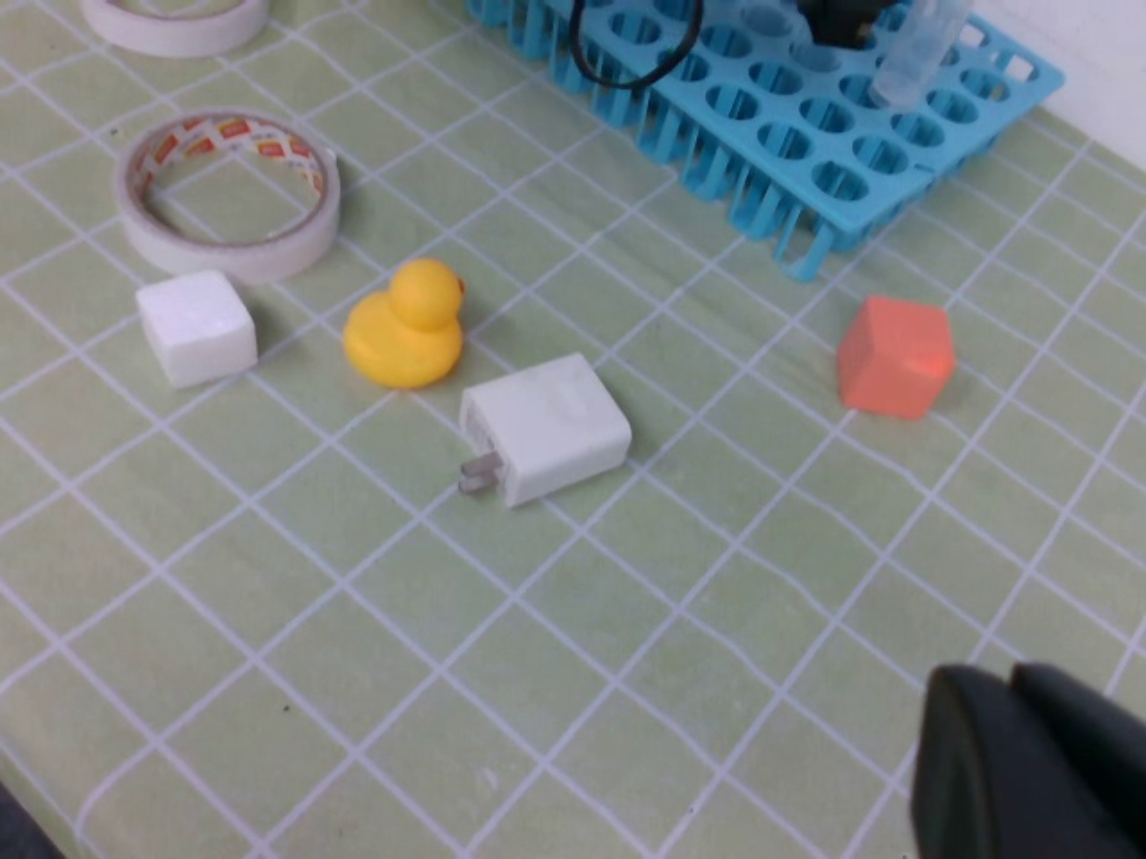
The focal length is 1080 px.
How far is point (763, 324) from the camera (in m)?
0.509
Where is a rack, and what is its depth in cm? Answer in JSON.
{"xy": [842, 169], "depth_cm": 50.8}
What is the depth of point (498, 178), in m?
0.530
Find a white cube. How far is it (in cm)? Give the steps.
Location: (196, 324)
Opposite edges: (185, 276), (212, 378)
Size in pixels = √((212 − 185)² + (378 − 276)²) = 106 px
Actual size ≈ 4.1 cm
Distance from the camera = focal length × actual size / size in pixels = 1080 × 4.1 / 106 = 41.8 cm
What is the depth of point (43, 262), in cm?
45.1
